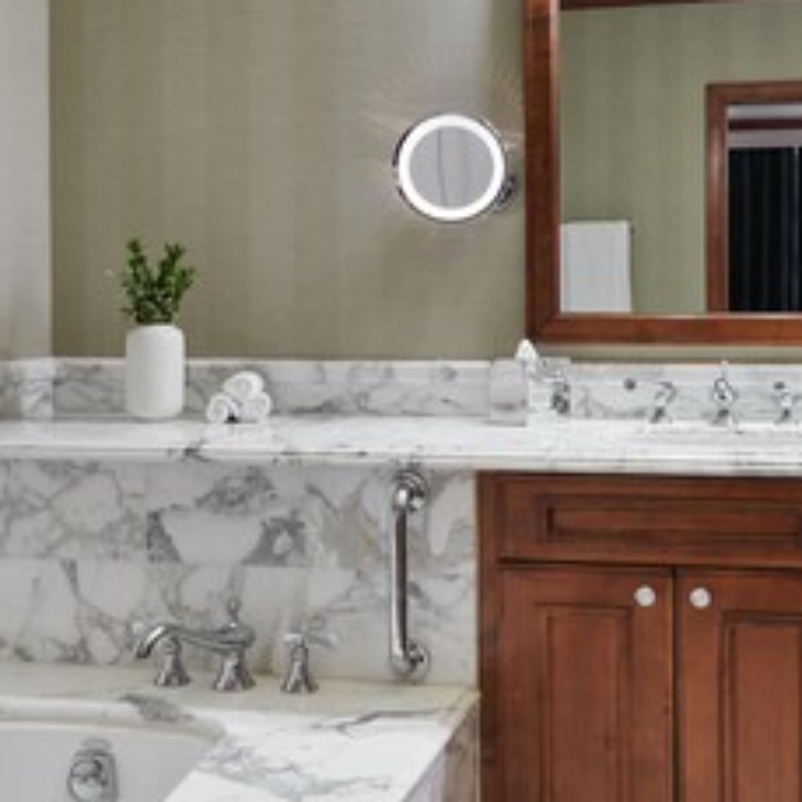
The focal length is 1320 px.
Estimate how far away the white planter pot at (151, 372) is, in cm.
280.5
